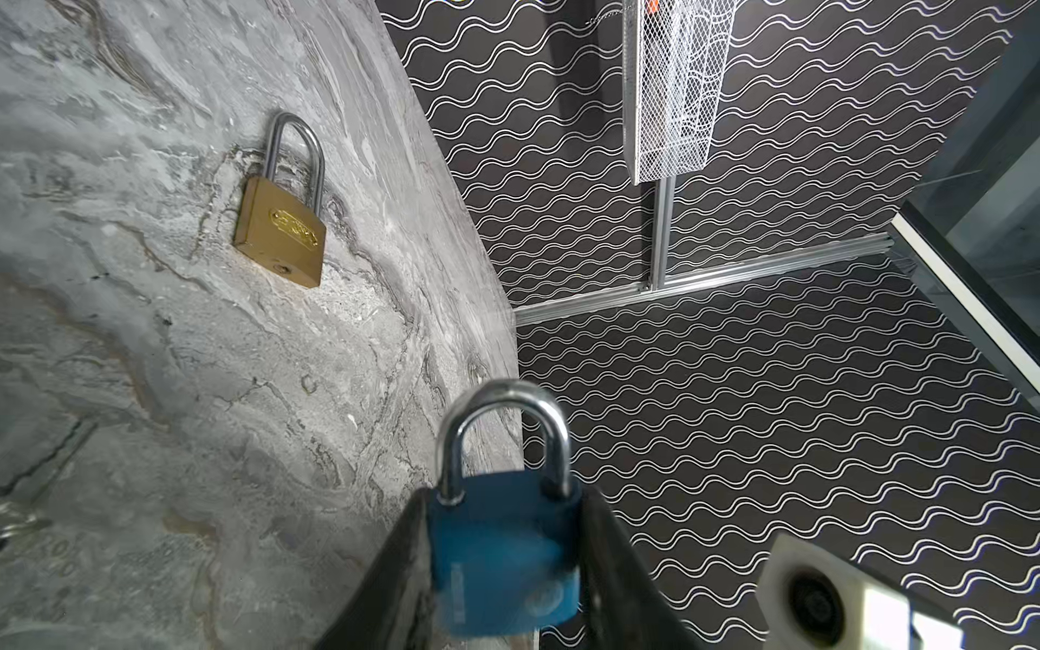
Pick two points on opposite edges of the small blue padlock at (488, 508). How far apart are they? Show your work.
Actual size ≈ 3.5 cm
Edges: (427, 508), (578, 508)
Apparent size = 578 - 427 = 151 px
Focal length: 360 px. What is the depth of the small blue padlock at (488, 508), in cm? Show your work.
Distance from the camera = focal length × actual size / apparent size = 360 × 3.5 / 151 = 8.3 cm
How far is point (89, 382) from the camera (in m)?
0.137
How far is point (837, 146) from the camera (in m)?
0.707
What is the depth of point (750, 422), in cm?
75.8
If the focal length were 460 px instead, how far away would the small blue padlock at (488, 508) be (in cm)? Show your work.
Distance from the camera = focal length × actual size / apparent size = 460 × 3.5 / 151 = 10.7 cm
